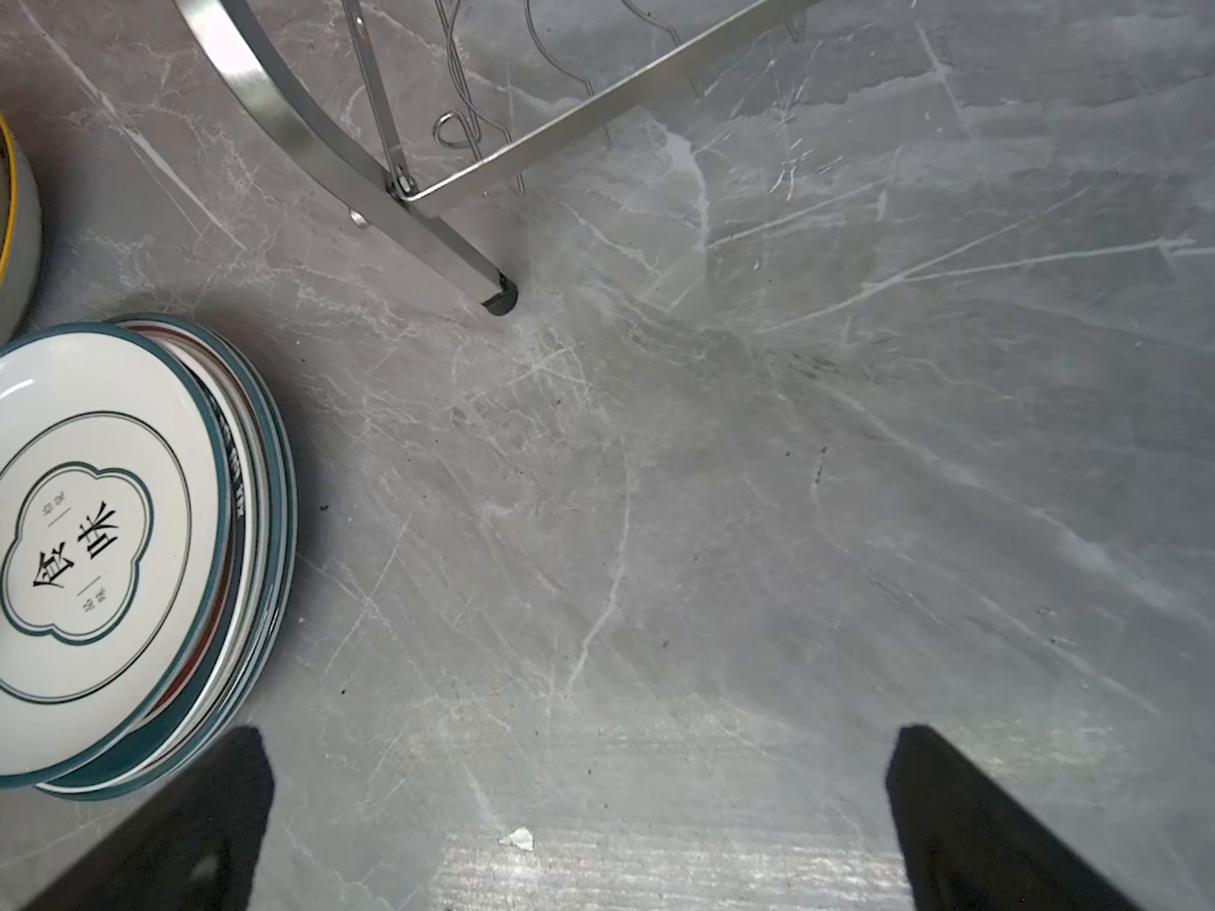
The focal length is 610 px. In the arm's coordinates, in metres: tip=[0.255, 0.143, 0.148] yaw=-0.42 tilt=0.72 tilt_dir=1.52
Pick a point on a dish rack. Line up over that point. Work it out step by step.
Dish rack: pixel (374, 183)
Where the gripper would land: (710, 639)
Offset right in the image ≈ -0.085 m
Offset up in the image ≈ 0.132 m
Image right, in the arm's axes = (cos(yaw), sin(yaw)) = (cos(-0.42), sin(-0.42)) = (0.913, -0.408)
Image up, in the arm's axes = (-sin(yaw), cos(yaw)) = (0.408, 0.913)
Move = offset right × image right + offset up × image up = -0.085 × (0.913, -0.408) + 0.132 × (0.408, 0.913) = (-0.024, 0.155) m
Target = tip + move = (0.255, 0.143) + (-0.024, 0.155) = (0.231, 0.298) m
Length of the move = √((-0.024)² + 0.155²) = 0.157 m
Lined up before the move (within 0.02 m)? 0.157 ≥ 0.02, so no
